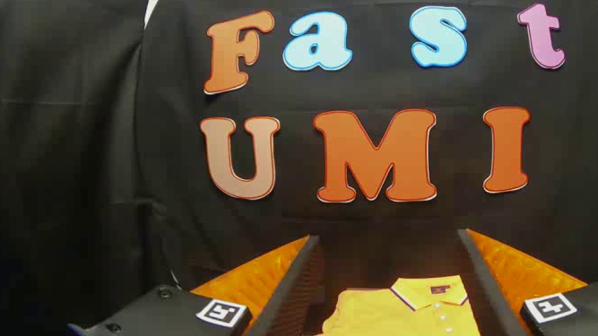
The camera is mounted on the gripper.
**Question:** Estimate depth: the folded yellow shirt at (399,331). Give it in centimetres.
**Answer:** It's roughly 40.7 cm from the lens.

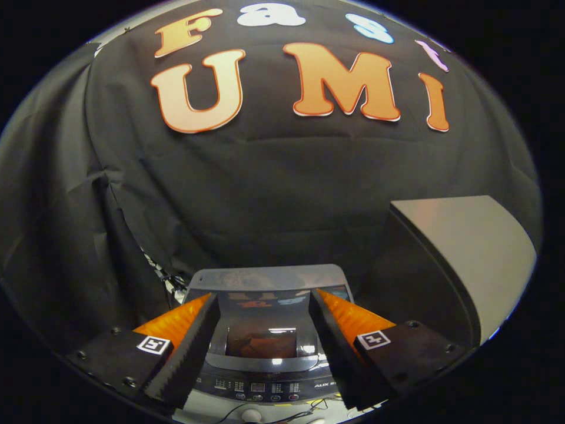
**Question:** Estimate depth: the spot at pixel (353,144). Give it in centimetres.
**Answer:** It's roughly 53.3 cm from the lens.

